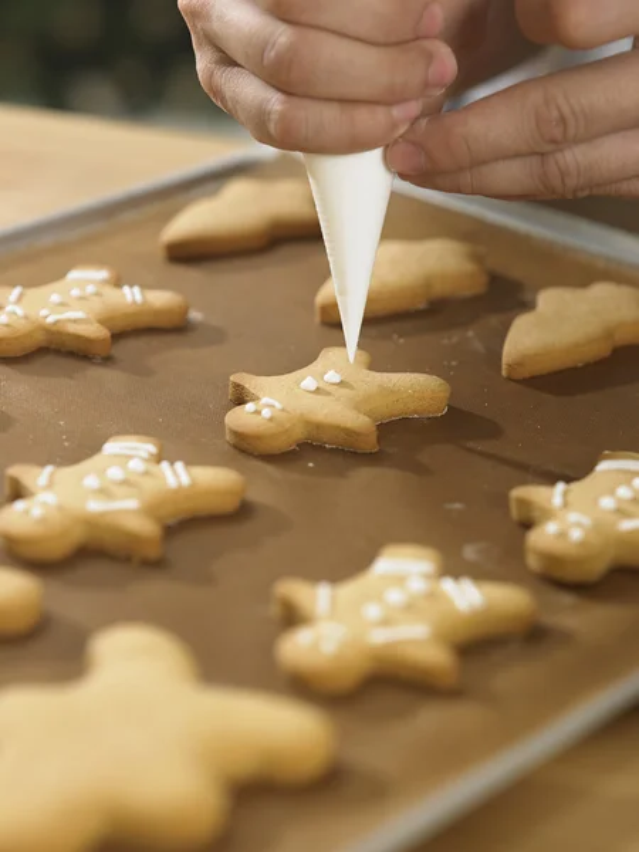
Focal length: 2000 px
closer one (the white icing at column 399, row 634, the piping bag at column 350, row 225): the white icing
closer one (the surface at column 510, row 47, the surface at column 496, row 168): the surface at column 496, row 168
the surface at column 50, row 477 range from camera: 27 inches
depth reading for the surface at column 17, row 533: 26 inches
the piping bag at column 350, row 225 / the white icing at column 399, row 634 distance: 7 inches
